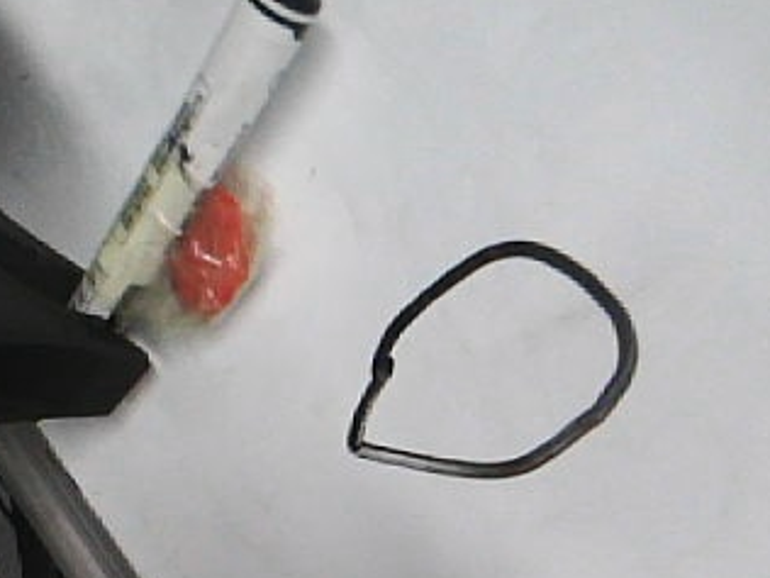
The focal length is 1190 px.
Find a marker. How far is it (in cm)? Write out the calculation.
Location: (254, 49)
Edges: (171, 122), (228, 154)
Size in the image = sqrt((228 - 171)^2 + (154 - 122)^2) = 65 px
Physical size: about 1.4 cm
Depth = focal length * physical size / size in the image = 1190 * 1.4 / 65 = 25.6 cm
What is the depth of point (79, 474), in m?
0.321
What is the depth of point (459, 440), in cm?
24.6
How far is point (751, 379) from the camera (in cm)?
20.8
